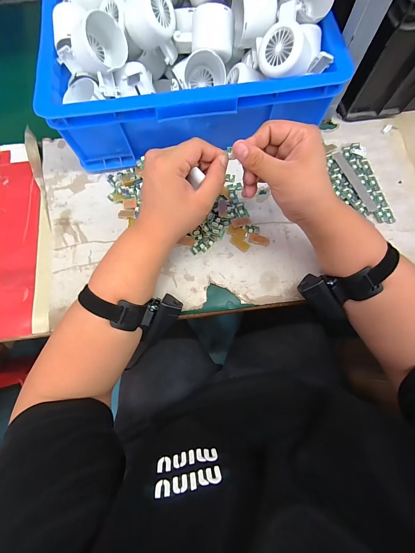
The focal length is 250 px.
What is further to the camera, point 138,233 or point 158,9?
point 158,9

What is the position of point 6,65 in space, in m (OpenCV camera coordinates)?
(-0.506, -0.531, 0.636)

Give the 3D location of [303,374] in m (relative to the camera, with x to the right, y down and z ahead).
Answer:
(0.180, 0.185, 0.475)

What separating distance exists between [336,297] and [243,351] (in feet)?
1.04

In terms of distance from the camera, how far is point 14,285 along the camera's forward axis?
39.1cm

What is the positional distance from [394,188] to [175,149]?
38.8cm

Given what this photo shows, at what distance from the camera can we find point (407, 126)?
18.06 inches

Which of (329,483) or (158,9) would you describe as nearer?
(329,483)

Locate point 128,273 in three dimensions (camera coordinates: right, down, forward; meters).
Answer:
(-0.093, -0.003, 0.300)

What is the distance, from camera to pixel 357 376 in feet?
1.75

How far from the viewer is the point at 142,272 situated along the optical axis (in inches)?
11.97

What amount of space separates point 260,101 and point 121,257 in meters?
0.28

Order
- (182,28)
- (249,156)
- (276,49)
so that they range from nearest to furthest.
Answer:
1. (249,156)
2. (276,49)
3. (182,28)

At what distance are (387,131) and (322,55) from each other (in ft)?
0.71

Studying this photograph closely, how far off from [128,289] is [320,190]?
0.24 meters

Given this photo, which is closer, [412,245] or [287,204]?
[287,204]

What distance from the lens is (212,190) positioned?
11.21 inches

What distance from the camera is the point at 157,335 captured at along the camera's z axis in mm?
343

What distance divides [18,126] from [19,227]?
500mm

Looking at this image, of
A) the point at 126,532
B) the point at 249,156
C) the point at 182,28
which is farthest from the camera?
the point at 182,28

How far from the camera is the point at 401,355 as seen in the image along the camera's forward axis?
1.070 feet

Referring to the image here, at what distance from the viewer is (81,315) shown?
12.01 inches

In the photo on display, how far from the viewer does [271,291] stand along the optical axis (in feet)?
1.24
